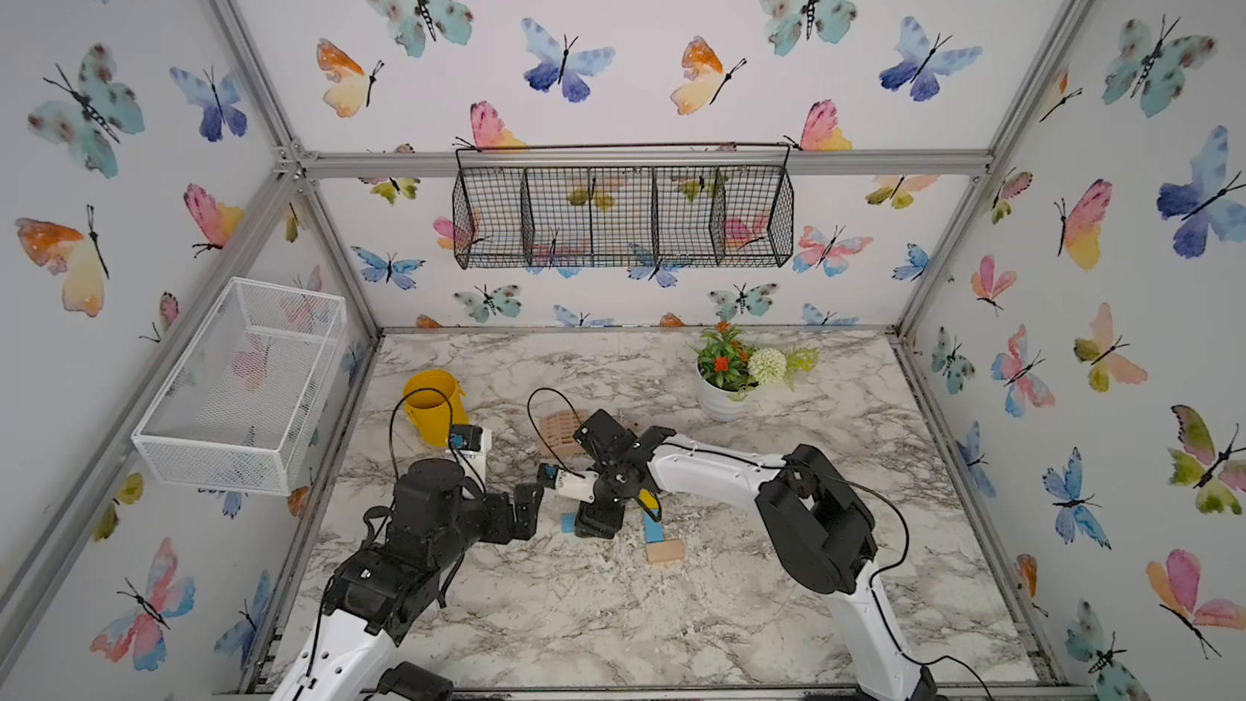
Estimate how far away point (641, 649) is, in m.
0.825
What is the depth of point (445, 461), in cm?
60.4
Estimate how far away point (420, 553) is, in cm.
55.7
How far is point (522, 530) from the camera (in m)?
0.687
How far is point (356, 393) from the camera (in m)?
1.186
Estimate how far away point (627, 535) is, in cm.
93.6
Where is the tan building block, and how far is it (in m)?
(663, 549), 0.908 m
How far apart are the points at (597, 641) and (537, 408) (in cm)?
44.6
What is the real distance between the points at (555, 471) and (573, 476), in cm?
2.8
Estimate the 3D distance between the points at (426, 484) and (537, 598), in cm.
40.0
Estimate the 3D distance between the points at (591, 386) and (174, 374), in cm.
67.6
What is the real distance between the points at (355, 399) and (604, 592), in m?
0.676
